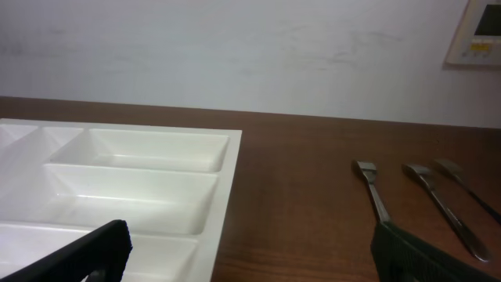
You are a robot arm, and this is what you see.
The distance separating the slim metal utensil near [416, 171] from the fingertips is 41.1 cm.
